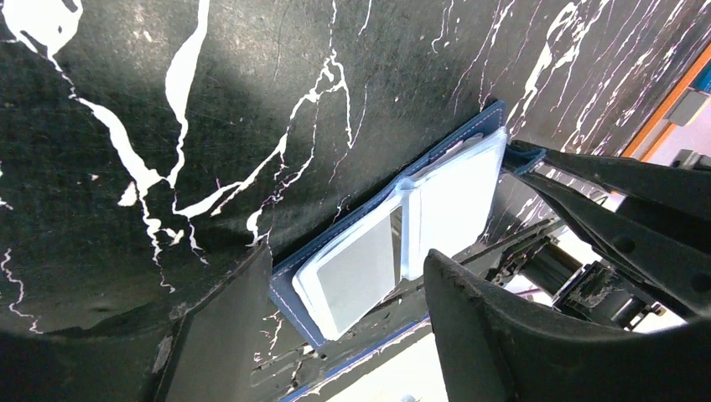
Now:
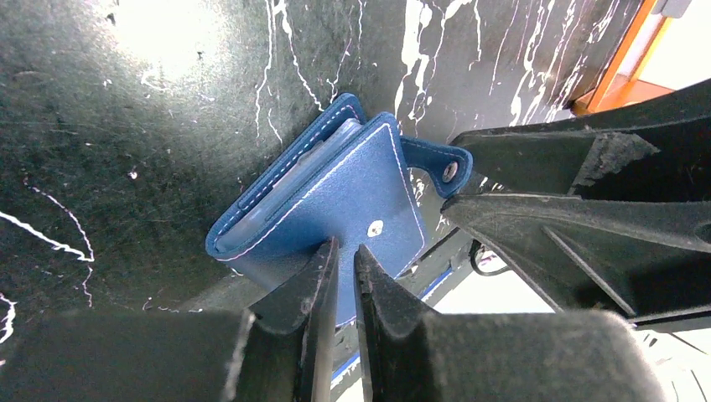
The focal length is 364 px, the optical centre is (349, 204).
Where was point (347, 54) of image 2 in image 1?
[506, 69]
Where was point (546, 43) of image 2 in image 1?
[593, 113]
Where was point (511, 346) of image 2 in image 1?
on the gripper
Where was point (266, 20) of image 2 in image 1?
[488, 31]
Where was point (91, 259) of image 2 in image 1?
[352, 146]
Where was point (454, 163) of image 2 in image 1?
moved
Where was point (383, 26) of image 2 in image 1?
[528, 59]
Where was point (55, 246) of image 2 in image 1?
[348, 127]
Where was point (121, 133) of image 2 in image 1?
[409, 70]
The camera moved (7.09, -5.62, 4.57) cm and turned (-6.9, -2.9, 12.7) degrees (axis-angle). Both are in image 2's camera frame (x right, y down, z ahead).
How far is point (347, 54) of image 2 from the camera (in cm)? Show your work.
Match in image 1: (506, 69)
Lens distortion: small
Corrected for the turn = (506, 69) rotated by (6.9, 2.9, -12.7) degrees = (497, -24)
Parallax in x = 497 - 347 = 150 px
Pixels from centre = 497 - 349 = 148 px
Depth = (focal length × move right - pixels from centre × move ahead) / parallax = (364 × 7.09 - 148 × 4.57) / 150 = (2580.76 - 676.36) / 150 = 1904.4 / 150 = 12.7 cm
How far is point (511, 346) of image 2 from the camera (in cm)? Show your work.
Match in image 1: it moves with the camera, so can't triangulate
Depth ≈ 3.2 cm
